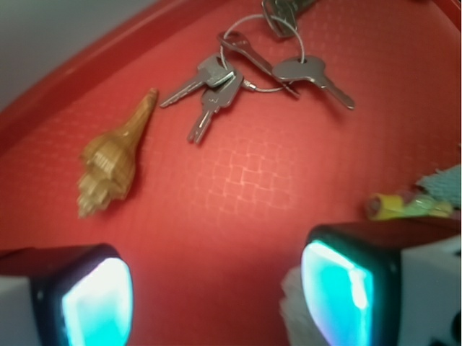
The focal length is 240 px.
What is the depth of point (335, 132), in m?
0.133
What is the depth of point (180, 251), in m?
0.130
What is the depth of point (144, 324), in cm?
12.5
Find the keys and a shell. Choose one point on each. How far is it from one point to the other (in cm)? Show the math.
Keys: pixel (248, 50), depth ~ 14.2 cm
Shell: pixel (112, 162), depth ~ 11.9 cm
Offset across the image ~ 10.0 cm
Depth offset = 14.2 - 11.9 = 2.3 cm
Total distance = sqrt(offset across the image**2 + depth offset**2) = sqrt(10.0**2 + 2.3**2) = 10.3 cm
